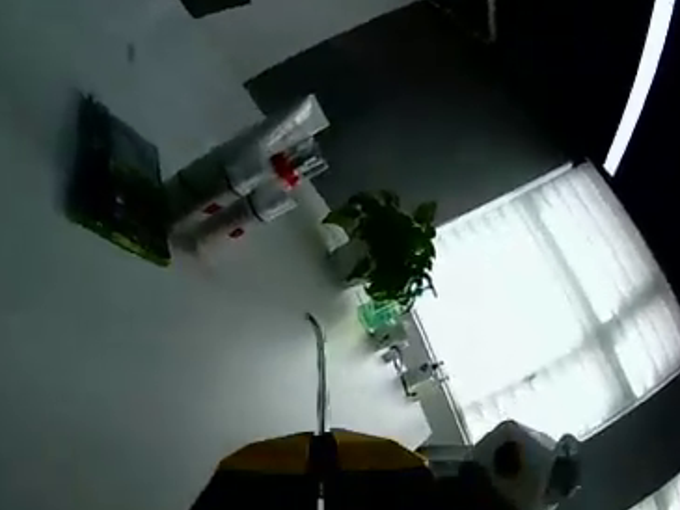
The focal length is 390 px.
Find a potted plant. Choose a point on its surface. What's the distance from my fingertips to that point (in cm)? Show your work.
Where the fingertips would meet: pixel (307, 405), depth: about 12.4 cm
Potted plant: pixel (386, 254), depth: about 115.3 cm
Ahead = object depth - fingertip depth = 115.3 - 12.4 = 102.9 cm
Right of the fingertips: about 21.3 cm
Down from the fingertips: about -4.9 cm
Distance = sqrt(ahead^2 + right^2 + down^2) = sqrt(102.9^2 + 21.3^2 + (-4.9)^2) = 105.2 cm
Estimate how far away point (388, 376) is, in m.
1.25
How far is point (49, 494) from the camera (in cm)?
13.0
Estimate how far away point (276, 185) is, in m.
0.39
